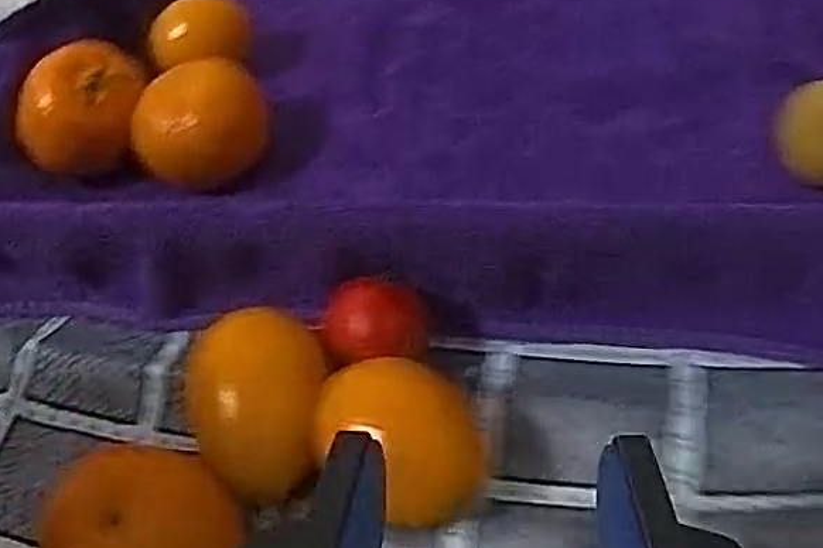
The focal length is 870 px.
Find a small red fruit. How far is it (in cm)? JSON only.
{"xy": [374, 321], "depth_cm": 18.6}
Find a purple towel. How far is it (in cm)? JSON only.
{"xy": [523, 65], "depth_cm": 27.6}
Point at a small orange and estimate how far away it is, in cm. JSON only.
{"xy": [137, 530], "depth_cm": 14.7}
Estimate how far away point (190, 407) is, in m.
0.178
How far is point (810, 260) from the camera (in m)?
0.176
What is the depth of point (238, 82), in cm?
24.3
